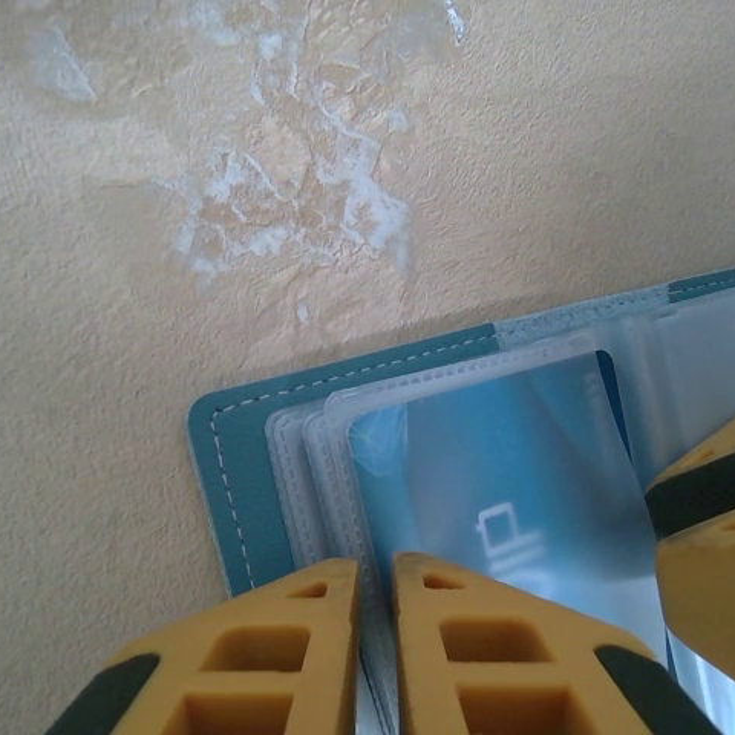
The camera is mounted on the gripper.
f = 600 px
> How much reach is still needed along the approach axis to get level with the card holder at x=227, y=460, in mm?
roughly 8 mm
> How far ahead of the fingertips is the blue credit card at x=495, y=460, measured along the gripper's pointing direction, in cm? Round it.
roughly 2 cm
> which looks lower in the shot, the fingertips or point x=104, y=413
the fingertips
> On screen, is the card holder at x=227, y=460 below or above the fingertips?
above
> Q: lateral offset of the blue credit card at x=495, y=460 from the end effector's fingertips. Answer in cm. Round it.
right 2 cm
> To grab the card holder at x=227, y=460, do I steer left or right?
left
